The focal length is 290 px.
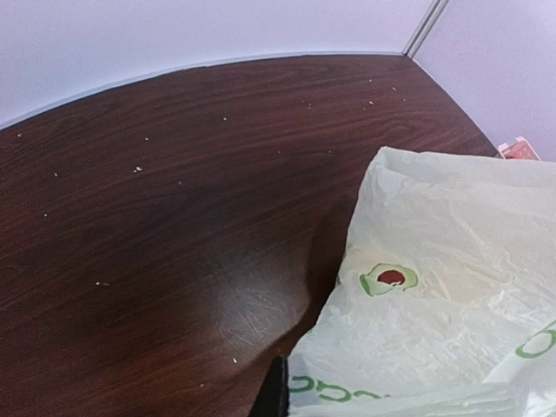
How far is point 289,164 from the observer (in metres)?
0.37

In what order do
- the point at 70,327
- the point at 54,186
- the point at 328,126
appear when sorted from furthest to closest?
the point at 328,126, the point at 54,186, the point at 70,327

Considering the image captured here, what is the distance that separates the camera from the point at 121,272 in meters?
0.25

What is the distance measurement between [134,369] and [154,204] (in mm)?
172

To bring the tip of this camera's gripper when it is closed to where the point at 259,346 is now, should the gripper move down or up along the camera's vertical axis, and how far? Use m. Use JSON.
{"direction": "down", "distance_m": 0.069}

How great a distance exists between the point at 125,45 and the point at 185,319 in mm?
390

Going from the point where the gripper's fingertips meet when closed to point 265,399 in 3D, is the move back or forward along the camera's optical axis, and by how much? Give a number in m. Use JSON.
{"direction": "back", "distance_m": 0.026}

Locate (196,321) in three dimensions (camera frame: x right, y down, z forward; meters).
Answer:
(-0.083, 0.098, 0.254)

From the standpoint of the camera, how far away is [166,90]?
1.264ft

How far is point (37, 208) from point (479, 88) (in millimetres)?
941

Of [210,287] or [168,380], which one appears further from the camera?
[210,287]

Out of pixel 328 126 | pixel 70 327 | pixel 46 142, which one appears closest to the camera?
pixel 70 327

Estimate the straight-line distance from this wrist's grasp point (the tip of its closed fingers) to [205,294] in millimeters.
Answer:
194

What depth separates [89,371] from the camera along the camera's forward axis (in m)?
0.20

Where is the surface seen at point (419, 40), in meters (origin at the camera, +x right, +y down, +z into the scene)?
(0.384, -0.509, 0.677)

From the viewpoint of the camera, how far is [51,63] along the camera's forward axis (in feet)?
0.93

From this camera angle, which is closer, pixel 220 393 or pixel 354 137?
pixel 220 393

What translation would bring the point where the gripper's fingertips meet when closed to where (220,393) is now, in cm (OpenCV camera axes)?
(-6.0, 10.5, 13.4)

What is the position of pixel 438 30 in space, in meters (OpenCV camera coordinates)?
(0.429, -0.523, 0.630)

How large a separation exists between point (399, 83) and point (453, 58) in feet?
0.84

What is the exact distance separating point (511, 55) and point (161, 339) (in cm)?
88.4

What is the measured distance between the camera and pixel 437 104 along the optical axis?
59.2cm

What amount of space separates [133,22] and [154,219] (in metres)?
0.29

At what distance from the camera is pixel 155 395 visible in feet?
0.69

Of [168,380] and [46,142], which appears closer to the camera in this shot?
[168,380]

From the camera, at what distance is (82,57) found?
310 millimetres

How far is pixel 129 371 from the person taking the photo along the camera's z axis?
0.699ft
